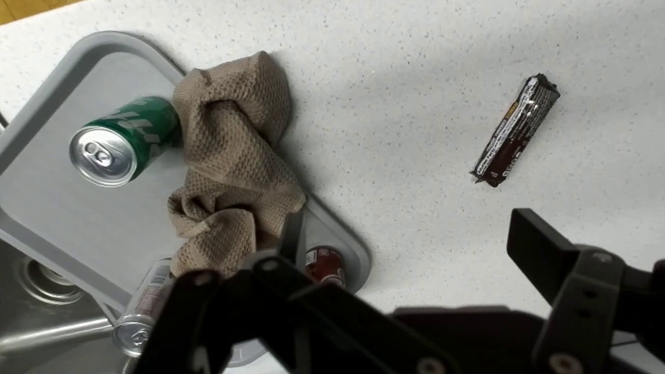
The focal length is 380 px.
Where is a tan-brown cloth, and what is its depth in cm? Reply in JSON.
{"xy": [234, 135], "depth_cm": 35.6}
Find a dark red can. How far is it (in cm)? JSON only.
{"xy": [327, 266], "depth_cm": 44.8}
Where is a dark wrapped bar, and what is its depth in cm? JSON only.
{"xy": [517, 130], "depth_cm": 39.5}
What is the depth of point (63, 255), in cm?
47.2
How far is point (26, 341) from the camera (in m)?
0.70
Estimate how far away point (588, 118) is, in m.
0.42
